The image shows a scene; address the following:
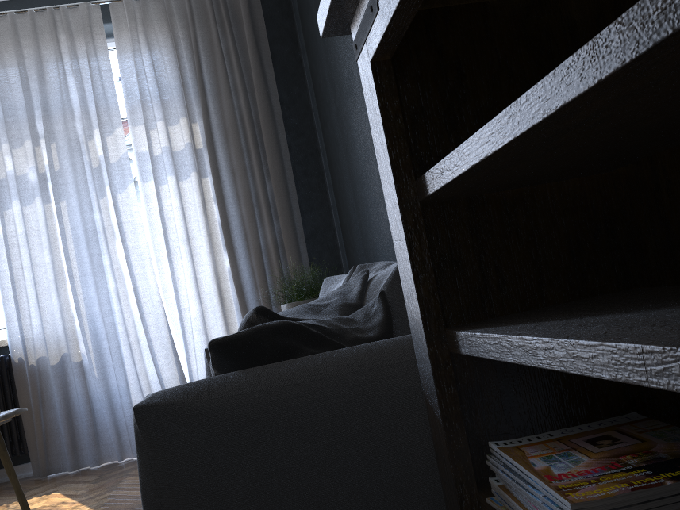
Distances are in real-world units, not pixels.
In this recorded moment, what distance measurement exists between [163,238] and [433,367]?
353 cm

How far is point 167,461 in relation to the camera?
112cm

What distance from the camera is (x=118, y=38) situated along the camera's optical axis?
174 inches

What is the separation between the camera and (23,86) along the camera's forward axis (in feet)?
14.0

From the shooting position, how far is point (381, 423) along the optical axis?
3.81 feet

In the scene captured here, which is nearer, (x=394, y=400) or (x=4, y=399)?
(x=394, y=400)

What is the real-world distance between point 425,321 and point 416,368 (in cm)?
19

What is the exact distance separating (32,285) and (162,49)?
5.38 feet

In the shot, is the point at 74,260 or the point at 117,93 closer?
the point at 74,260

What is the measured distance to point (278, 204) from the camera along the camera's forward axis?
14.5 ft

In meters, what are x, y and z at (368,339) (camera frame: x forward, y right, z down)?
(1.49, 0.06, 0.18)

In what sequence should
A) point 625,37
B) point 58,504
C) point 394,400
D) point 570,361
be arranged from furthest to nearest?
point 58,504, point 394,400, point 570,361, point 625,37

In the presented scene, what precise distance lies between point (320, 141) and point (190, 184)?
901mm

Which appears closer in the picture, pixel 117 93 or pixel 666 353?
pixel 666 353

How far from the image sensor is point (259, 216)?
4.43 m

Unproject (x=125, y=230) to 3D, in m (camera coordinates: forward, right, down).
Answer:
(4.27, -1.28, -0.15)

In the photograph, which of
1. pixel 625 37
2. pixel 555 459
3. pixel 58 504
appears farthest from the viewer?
pixel 58 504

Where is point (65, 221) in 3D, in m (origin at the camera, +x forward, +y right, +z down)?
(4.24, -1.63, -0.20)

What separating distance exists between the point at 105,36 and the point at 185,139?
2.62ft

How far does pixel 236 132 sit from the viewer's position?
14.5 ft

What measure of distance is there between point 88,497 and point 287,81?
2.81m

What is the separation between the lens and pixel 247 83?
4523 mm

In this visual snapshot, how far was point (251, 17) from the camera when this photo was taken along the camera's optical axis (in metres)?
4.51
